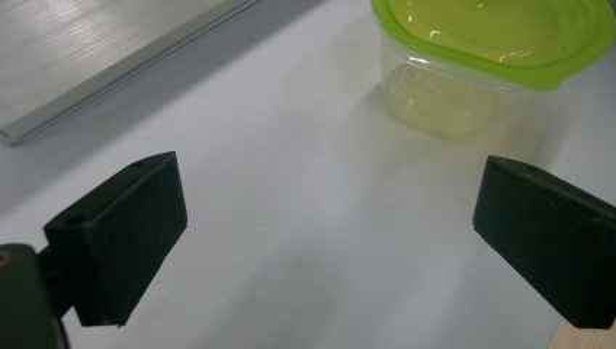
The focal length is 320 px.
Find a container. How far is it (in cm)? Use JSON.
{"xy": [474, 69], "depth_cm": 12.4}
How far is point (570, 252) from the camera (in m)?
0.065
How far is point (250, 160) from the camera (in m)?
0.175
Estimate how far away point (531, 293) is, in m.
0.136
